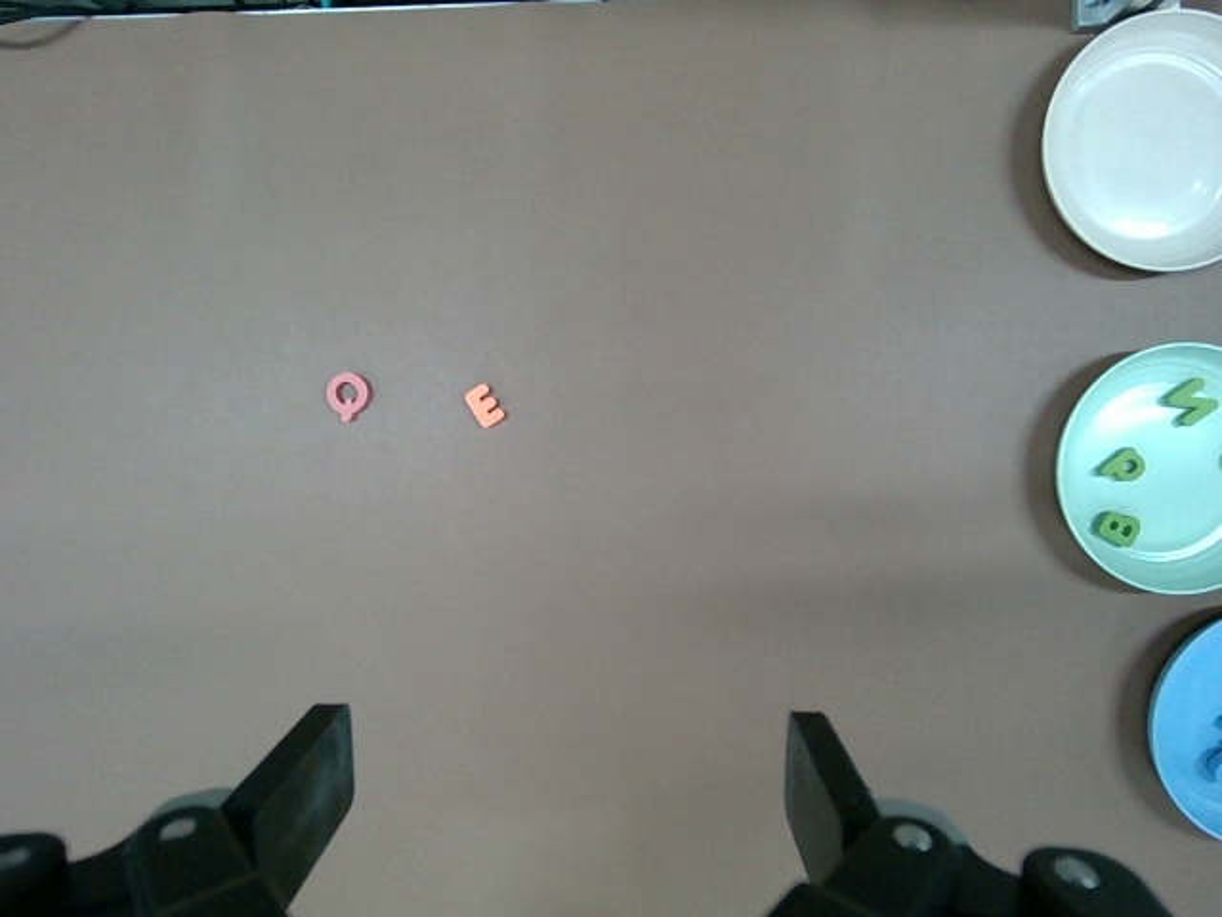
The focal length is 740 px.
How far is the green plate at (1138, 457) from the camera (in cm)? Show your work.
Actual span ≈ 18.6 cm
Edges: (1138, 352), (1138, 587)
Span in pixels = 587 - 352 = 235 px
Depth = focal length × actual span / span in pixels = 740 × 18.6 / 235 = 58.6 cm
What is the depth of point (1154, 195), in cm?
58.9
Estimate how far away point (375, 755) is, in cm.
60.5
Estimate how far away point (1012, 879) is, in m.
0.10
